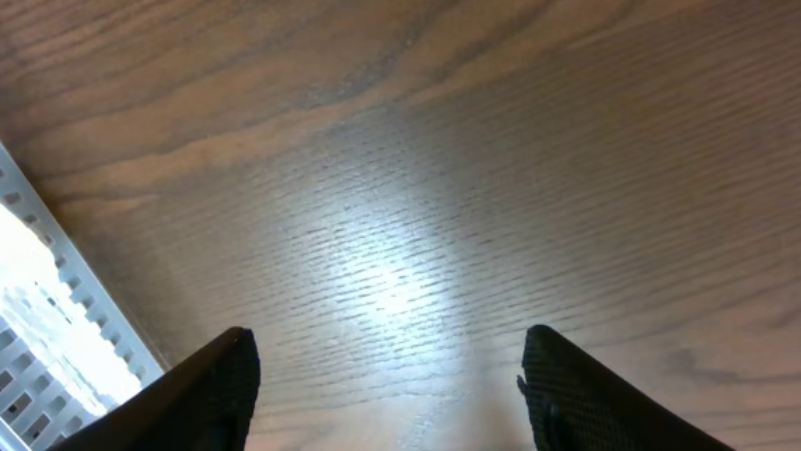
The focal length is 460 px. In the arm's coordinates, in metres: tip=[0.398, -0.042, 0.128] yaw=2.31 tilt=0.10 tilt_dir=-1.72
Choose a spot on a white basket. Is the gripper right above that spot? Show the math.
White basket: at (9, 409)
Where the gripper would land: (402, 171)
Gap right in the image ~ -0.168 m
Gap up in the image ~ -0.091 m
Image right, in the arm's axes = (cos(yaw), sin(yaw)) = (cos(2.31), sin(2.31)) = (-0.674, 0.739)
Image up, in the arm's axes = (-sin(yaw), cos(yaw)) = (-0.739, -0.674)
Move = gap right * image right + gap up * image up = -0.168 * (-0.674, 0.739) + (-0.091) * (-0.739, -0.674) = (0.180, -0.063) m
Goal = tip + move = (0.398, -0.042) + (0.180, -0.063) = (0.578, -0.105) m
Distance to move = sqrt(0.180**2 + (-0.063)**2) = 0.191 m
Lined up (within 0.02 m)? 0.191 >= 0.02, so no
